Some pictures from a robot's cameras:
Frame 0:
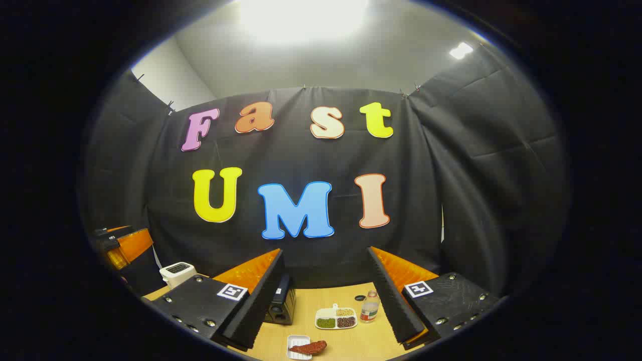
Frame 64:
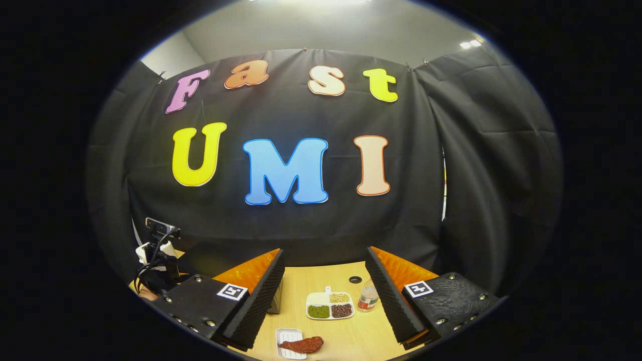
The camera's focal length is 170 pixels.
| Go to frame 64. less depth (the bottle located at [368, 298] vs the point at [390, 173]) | The bottle located at [368, 298]. |
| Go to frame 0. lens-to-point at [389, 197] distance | 786 millimetres. |
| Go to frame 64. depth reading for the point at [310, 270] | 612 millimetres. |
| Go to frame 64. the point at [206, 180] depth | 549 millimetres. |
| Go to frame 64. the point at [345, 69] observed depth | 655 millimetres. |
